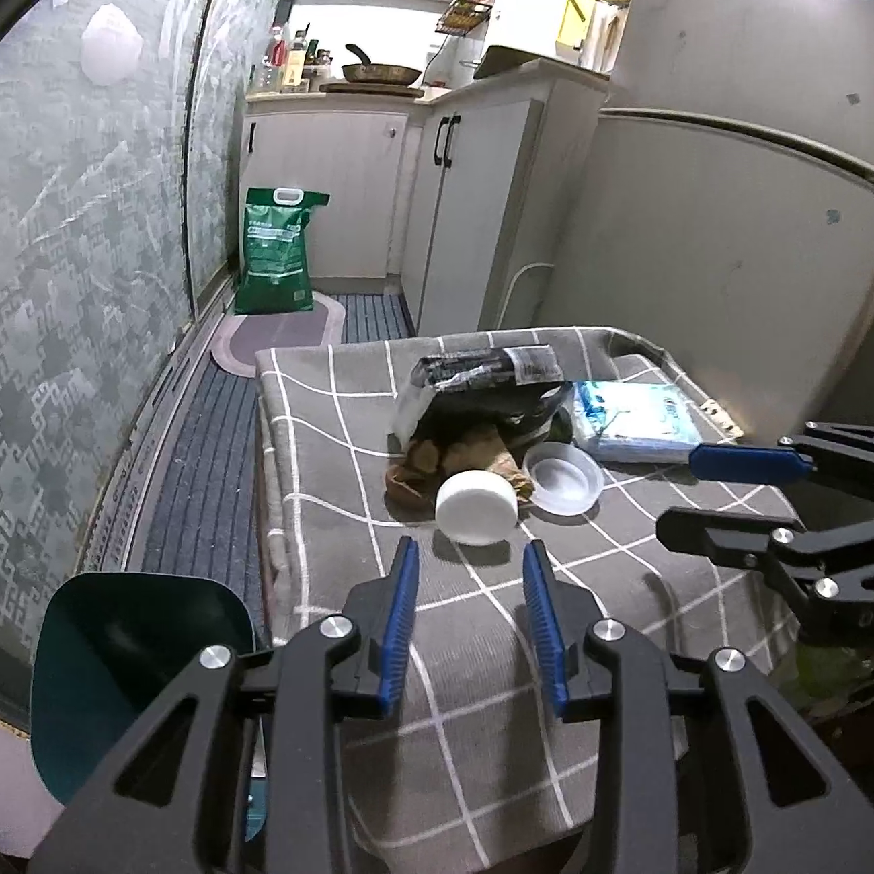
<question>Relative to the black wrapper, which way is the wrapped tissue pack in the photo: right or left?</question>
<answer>right</answer>
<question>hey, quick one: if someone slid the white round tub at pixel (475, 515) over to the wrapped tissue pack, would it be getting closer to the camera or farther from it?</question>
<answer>farther</answer>
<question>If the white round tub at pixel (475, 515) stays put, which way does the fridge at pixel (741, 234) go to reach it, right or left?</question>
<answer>left</answer>
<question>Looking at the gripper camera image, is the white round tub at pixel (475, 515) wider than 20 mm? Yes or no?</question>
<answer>yes</answer>
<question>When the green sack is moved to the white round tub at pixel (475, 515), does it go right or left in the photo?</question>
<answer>right</answer>
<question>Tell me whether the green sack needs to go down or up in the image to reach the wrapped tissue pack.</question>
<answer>down</answer>
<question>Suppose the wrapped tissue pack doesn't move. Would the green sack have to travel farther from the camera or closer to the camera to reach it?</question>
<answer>closer</answer>
